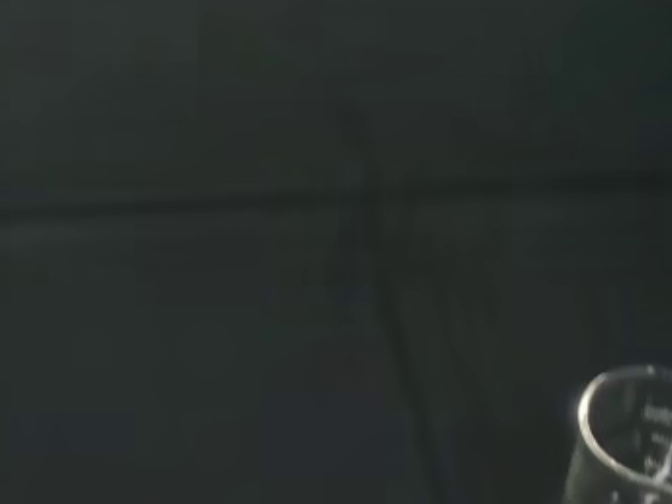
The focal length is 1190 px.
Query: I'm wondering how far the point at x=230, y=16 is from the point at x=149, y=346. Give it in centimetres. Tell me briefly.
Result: About 36.4 cm apart.
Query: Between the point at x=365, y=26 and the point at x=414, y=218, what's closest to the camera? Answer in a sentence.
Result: The point at x=414, y=218 is nearer the lens.
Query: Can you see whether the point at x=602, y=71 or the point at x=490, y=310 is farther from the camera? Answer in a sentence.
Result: The point at x=602, y=71 is more distant.
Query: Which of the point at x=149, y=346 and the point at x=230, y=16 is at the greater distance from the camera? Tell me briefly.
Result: The point at x=230, y=16.
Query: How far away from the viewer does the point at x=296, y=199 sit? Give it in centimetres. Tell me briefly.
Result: 77.0 cm from the camera.
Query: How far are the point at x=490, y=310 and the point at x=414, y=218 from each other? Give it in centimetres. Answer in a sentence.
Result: It's about 9.2 cm.
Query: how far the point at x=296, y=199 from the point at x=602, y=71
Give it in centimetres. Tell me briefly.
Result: Roughly 27.3 cm.
